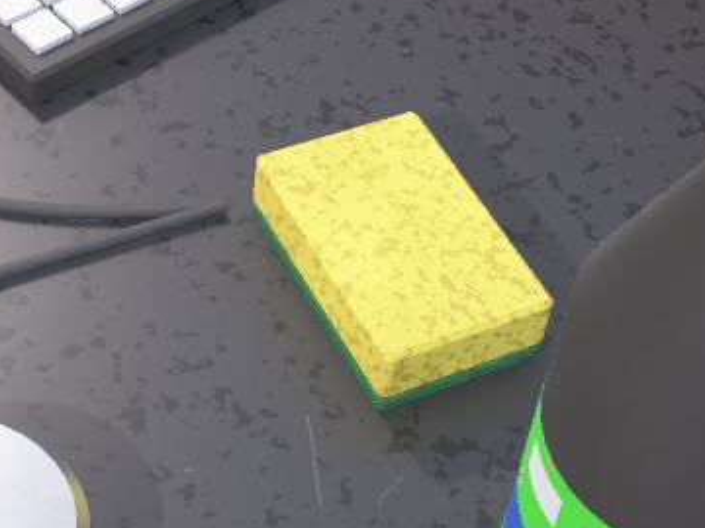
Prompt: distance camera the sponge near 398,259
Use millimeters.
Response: ~650 millimetres.

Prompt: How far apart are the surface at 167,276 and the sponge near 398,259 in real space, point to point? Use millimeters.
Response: ~82 millimetres.

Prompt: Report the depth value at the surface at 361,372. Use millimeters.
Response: ~646 millimetres.

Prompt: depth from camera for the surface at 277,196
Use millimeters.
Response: ~667 millimetres.

